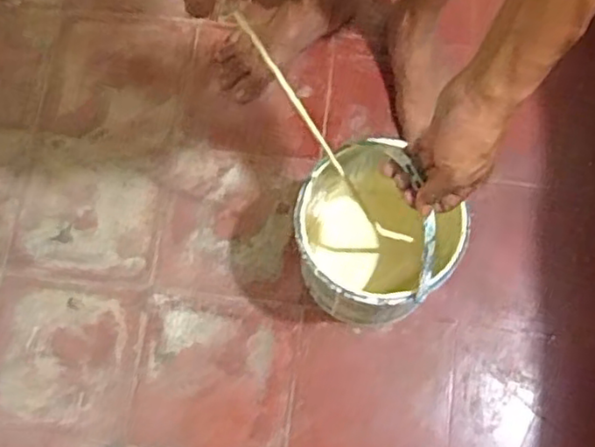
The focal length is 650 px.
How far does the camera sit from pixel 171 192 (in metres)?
0.889

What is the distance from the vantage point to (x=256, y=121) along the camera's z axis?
2.972 feet

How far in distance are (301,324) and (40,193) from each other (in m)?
0.395

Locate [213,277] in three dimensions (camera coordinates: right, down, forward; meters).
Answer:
(-0.110, 0.071, 0.854)

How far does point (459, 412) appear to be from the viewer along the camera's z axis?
80.6 centimetres

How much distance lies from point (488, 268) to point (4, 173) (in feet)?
2.186

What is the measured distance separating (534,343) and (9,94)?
797mm

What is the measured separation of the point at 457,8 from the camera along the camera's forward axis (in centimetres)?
96.6

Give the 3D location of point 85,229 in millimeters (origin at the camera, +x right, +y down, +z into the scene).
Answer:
(-283, 8, 877)

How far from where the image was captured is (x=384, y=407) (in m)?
0.814

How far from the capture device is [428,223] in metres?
0.583

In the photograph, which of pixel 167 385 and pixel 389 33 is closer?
pixel 167 385

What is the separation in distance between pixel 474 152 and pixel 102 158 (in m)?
0.570

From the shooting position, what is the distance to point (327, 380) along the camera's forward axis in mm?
825

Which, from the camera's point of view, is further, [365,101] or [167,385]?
[365,101]

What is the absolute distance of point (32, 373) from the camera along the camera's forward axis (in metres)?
0.824

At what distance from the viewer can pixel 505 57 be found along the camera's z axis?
18.24 inches

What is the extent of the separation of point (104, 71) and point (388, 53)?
15.95 inches

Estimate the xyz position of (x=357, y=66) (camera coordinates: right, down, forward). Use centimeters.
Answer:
(8.5, -22.1, 92.9)

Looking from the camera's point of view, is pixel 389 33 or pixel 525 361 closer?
pixel 525 361

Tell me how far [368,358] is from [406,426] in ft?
0.313
